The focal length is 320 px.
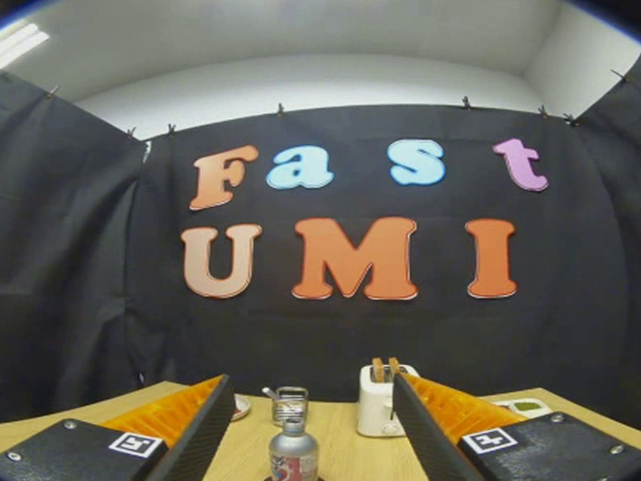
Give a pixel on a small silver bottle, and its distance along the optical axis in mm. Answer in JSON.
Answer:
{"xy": [293, 456], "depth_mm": 364}

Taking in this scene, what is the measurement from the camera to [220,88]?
1.66m

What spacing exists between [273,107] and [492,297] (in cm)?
139.9

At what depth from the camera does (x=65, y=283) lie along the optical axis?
1.02 metres

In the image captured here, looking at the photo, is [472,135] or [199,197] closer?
[472,135]

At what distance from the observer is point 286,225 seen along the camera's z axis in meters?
1.17

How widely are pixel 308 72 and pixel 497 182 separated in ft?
3.95

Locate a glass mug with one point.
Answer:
(290,405)

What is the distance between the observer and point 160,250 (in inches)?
51.67

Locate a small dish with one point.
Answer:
[240, 405]

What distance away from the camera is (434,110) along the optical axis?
111.2 cm

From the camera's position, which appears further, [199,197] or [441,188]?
[199,197]

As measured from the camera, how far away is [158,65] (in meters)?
1.73

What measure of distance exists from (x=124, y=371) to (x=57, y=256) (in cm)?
69.5

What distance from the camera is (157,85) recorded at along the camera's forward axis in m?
1.86

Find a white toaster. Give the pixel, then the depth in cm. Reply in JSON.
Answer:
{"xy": [378, 400], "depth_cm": 58.5}

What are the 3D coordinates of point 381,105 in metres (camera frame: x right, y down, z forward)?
(0.256, -0.648, 1.192)

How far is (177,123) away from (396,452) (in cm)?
201.4

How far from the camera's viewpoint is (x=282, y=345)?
41.23 inches

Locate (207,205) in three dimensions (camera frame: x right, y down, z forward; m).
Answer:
(-0.488, -0.181, 1.312)
